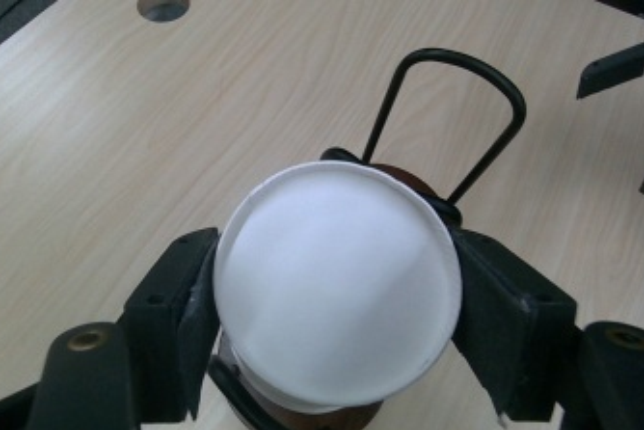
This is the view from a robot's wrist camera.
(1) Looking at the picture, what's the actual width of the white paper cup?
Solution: 5.0 cm
